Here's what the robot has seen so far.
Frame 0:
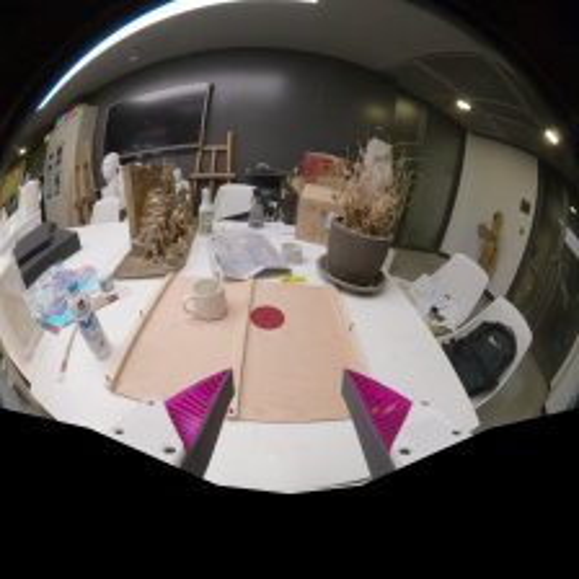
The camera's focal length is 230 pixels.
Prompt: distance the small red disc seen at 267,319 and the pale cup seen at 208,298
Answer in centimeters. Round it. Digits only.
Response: 17

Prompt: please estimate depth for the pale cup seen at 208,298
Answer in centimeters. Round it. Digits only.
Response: 52

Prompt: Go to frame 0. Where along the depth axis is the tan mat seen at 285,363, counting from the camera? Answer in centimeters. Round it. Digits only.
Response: 48

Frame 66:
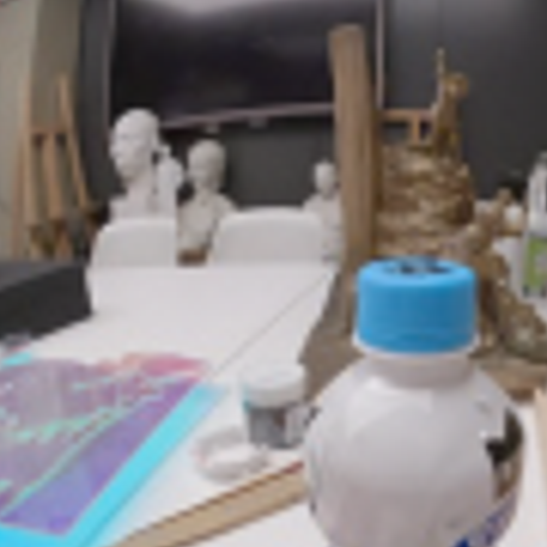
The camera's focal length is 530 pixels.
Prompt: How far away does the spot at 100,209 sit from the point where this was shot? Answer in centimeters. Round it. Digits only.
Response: 291

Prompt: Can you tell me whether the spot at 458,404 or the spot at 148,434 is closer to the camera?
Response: spot at 458,404

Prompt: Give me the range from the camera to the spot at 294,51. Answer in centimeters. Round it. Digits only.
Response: 244

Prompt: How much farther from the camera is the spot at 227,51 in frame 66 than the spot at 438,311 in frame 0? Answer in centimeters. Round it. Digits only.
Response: 142

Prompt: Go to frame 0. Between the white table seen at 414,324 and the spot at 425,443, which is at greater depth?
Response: white table seen at 414,324

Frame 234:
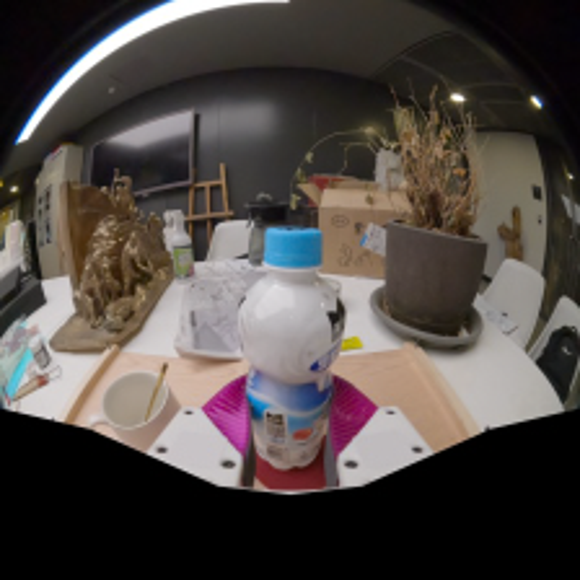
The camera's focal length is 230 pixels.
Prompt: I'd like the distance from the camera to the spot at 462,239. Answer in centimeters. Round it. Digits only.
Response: 27

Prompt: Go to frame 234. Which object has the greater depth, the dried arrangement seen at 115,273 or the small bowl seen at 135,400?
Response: dried arrangement

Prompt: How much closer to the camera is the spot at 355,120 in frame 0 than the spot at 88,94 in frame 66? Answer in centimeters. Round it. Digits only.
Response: 81

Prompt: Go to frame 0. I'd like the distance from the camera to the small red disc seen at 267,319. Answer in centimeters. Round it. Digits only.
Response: 59

